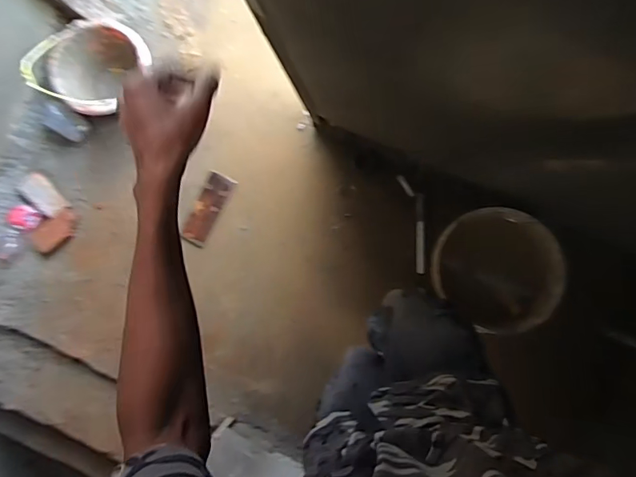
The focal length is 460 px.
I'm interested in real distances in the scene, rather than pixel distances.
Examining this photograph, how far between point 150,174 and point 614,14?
536 mm

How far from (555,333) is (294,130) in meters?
1.057

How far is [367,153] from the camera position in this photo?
156.8 cm

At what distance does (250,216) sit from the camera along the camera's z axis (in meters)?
1.659

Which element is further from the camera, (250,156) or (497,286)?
(250,156)

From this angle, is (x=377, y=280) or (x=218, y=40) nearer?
(x=377, y=280)

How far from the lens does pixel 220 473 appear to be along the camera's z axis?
1.218 meters

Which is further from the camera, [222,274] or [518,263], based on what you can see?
[222,274]

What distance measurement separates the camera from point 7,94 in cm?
158.1

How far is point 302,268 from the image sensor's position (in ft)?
5.446

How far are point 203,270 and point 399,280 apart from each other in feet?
2.245

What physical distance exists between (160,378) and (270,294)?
4.149ft

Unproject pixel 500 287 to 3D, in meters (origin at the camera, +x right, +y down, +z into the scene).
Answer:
(0.514, 0.139, 1.268)

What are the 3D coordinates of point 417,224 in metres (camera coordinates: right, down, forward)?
(0.334, -0.046, 1.532)

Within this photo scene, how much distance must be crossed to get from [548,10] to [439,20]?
14.2 cm

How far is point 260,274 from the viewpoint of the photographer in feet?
5.475

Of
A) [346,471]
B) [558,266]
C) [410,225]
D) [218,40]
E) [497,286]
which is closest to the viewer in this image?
[346,471]

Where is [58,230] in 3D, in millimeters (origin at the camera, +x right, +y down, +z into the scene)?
(-907, -26, 1700)

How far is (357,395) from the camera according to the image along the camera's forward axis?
2.352 ft

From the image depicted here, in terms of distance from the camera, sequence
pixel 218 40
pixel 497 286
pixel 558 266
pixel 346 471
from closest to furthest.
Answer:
pixel 346 471 < pixel 558 266 < pixel 497 286 < pixel 218 40

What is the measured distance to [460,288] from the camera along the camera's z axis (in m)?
1.322

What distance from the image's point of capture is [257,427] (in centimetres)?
161.9

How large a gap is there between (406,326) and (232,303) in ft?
2.854
